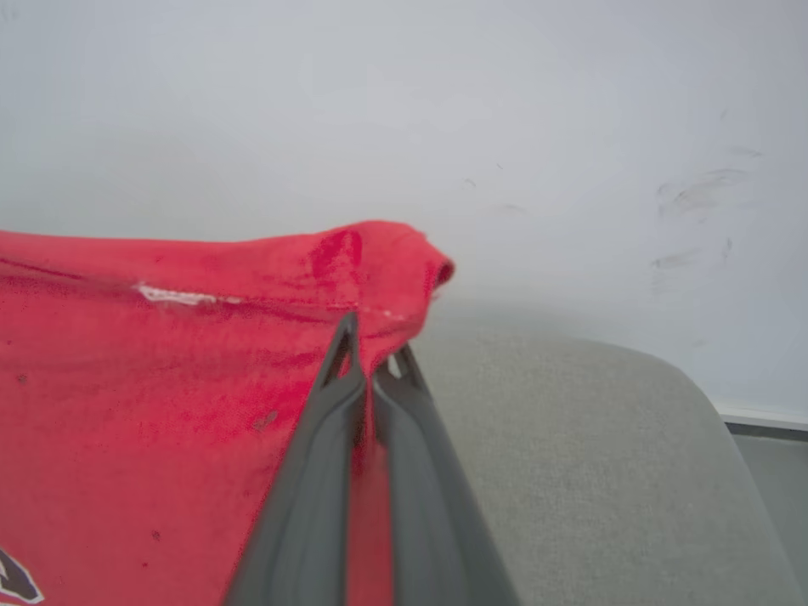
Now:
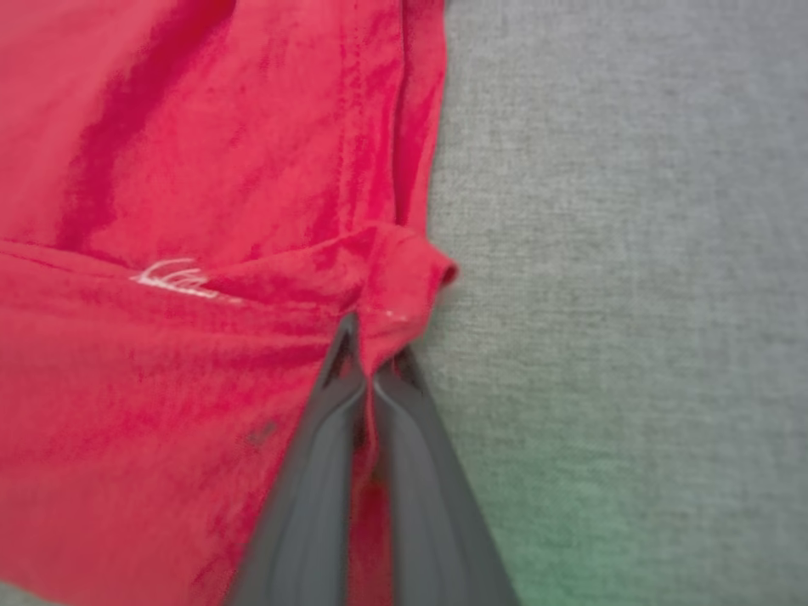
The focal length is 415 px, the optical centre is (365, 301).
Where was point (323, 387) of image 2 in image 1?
on the gripper
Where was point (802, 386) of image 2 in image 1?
out of view
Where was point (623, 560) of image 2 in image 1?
out of view
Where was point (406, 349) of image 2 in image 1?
on the gripper
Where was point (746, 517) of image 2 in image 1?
out of view
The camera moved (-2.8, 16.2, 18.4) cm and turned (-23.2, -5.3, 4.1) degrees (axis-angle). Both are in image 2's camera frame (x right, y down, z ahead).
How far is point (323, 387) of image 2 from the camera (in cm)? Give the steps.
In image 1: it moves with the camera, so can't triangulate
Depth ≈ 8.1 cm
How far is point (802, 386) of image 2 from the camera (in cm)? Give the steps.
In image 1: out of view, so can't triangulate
Depth ≈ 8.7 cm
